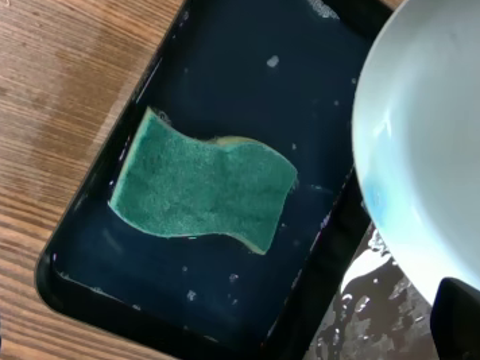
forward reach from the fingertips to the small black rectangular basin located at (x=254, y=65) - 23.4 cm
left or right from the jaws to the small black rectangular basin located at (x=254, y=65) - right
